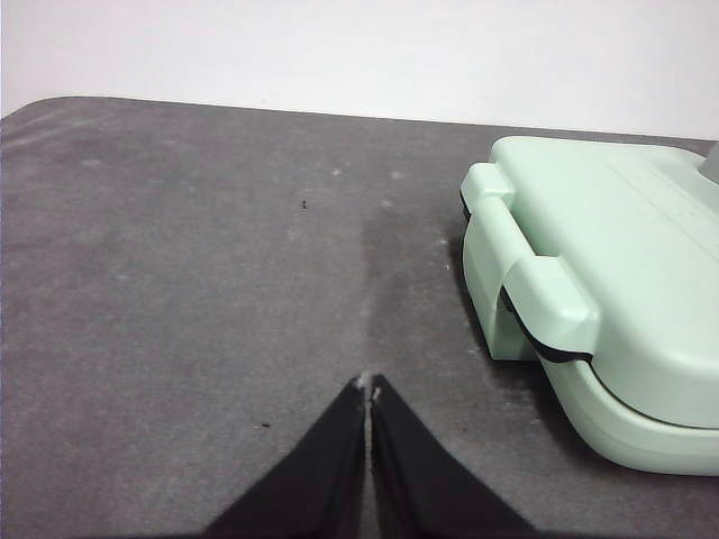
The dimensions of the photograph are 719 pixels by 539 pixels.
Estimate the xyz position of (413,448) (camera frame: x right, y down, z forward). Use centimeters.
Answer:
(0.8, 3.0, 8.6)

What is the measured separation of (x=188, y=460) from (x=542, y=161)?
0.281 metres

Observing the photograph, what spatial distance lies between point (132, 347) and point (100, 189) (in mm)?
218

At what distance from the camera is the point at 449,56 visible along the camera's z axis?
663mm

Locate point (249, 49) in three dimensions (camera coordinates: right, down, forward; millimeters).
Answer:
(-148, -277, 644)

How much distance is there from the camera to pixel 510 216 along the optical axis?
1.007 feet

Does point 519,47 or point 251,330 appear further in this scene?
point 519,47

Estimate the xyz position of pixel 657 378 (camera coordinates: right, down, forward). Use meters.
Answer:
(0.111, 0.042, 0.196)

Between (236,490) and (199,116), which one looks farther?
(199,116)

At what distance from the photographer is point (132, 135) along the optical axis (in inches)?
21.99

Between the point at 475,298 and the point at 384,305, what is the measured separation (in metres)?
0.060

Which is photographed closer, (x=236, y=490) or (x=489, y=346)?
(x=236, y=490)

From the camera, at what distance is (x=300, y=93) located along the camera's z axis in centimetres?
67.7

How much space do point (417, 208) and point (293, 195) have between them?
11.4cm

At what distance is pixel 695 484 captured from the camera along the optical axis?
0.803 ft

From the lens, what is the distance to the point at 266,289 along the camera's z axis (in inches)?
13.62

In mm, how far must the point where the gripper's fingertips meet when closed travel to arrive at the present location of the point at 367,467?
128

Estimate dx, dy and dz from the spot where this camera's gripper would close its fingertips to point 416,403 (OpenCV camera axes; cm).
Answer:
(2.5, 4.2, 15.0)

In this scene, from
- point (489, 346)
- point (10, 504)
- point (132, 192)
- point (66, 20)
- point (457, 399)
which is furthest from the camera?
point (66, 20)

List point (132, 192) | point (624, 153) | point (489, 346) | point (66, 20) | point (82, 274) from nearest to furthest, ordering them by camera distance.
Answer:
point (489, 346), point (82, 274), point (624, 153), point (132, 192), point (66, 20)

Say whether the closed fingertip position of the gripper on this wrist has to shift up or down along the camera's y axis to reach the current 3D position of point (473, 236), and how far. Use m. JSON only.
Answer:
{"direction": "up", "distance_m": 0.051}

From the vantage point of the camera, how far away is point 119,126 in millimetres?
580

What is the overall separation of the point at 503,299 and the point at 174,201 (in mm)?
301

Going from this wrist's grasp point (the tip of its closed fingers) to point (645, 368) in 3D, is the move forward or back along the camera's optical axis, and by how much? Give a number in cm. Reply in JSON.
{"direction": "forward", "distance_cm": 7.5}

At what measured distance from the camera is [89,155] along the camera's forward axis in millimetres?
504

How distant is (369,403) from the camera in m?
0.113

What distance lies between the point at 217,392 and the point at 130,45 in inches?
21.30
